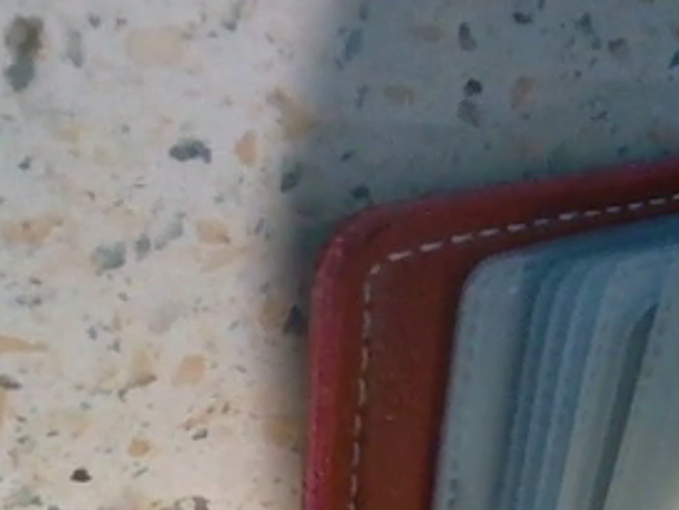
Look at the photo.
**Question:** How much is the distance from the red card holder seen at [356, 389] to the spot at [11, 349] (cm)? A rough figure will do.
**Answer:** 3

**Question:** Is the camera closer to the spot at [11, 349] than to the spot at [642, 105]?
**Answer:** Yes

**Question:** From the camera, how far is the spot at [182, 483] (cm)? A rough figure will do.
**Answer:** 8

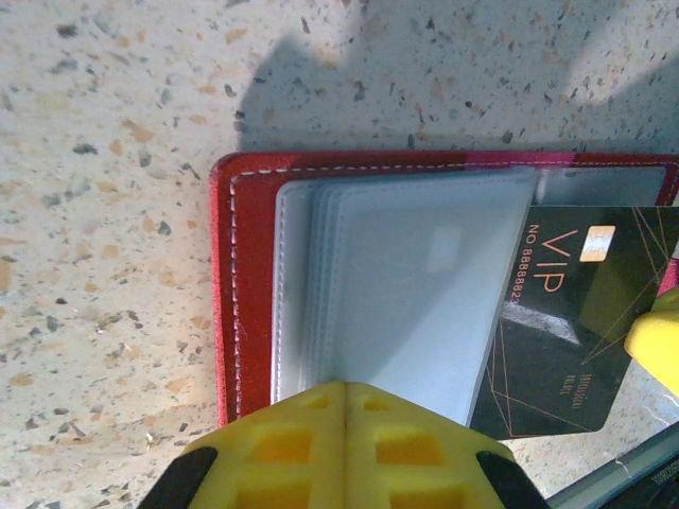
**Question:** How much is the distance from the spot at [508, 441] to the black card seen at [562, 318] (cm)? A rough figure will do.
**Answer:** 8

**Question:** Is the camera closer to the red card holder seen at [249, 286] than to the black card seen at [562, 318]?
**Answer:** Yes

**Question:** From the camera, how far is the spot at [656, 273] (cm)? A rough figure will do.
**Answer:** 13

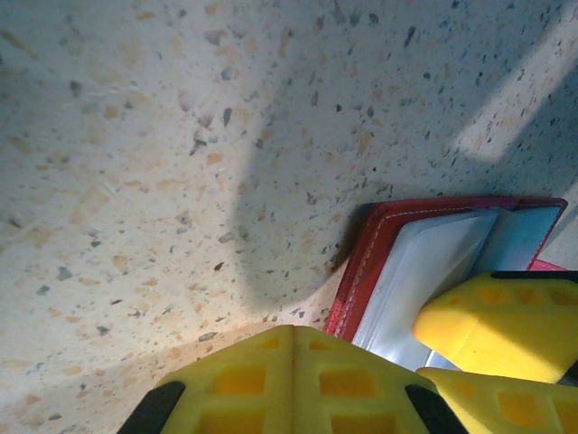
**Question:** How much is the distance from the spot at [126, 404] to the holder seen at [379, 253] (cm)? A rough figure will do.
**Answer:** 7

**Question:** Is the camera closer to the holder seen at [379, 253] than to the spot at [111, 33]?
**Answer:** No

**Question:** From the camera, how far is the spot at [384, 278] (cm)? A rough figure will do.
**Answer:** 11

